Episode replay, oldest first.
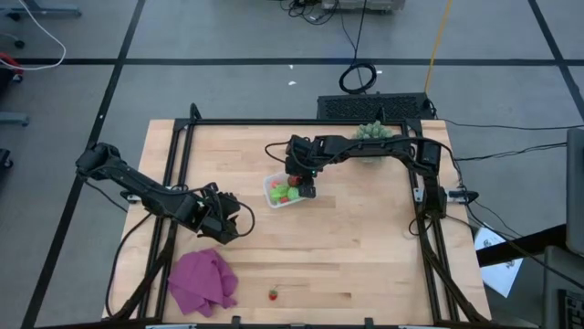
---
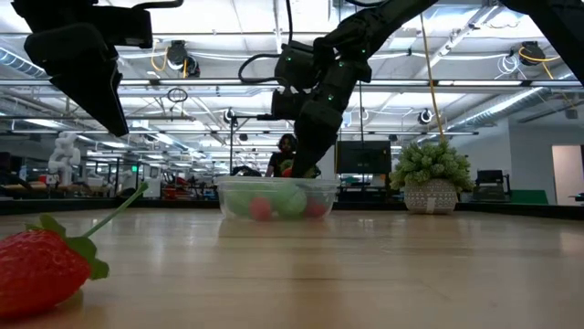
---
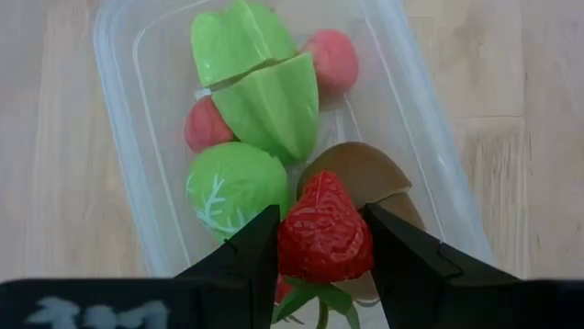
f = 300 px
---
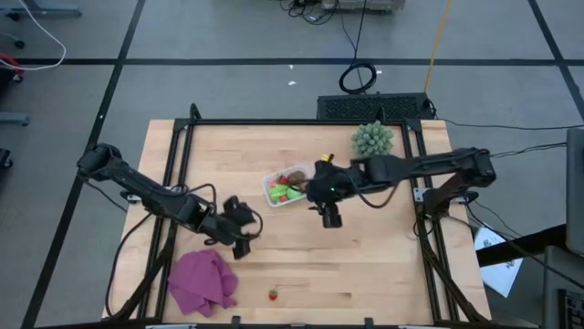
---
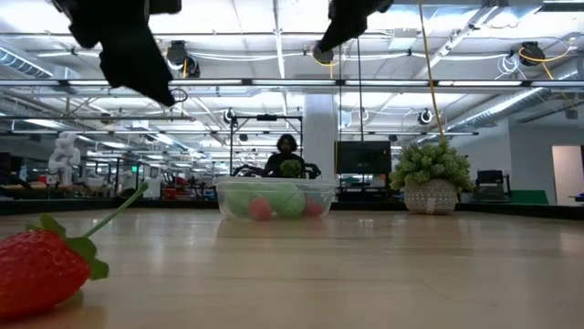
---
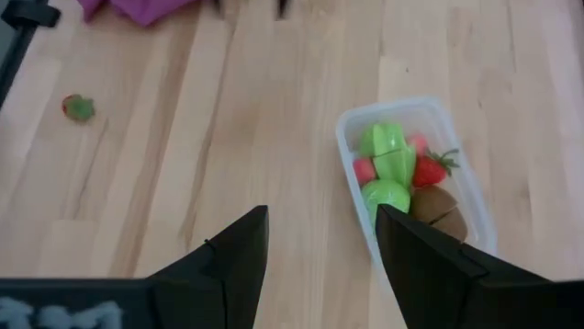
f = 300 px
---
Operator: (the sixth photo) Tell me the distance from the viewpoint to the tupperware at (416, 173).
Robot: The camera is 30.8 centimetres from the tupperware at (416, 173).
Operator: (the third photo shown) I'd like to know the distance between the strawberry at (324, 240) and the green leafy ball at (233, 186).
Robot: About 4.6 centimetres.
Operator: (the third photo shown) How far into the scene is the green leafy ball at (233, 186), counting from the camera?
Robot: Depth: 11.4 centimetres.
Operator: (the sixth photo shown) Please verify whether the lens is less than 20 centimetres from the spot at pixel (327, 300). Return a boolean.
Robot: False
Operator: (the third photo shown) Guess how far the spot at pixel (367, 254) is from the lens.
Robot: I'd say 8.6 centimetres.
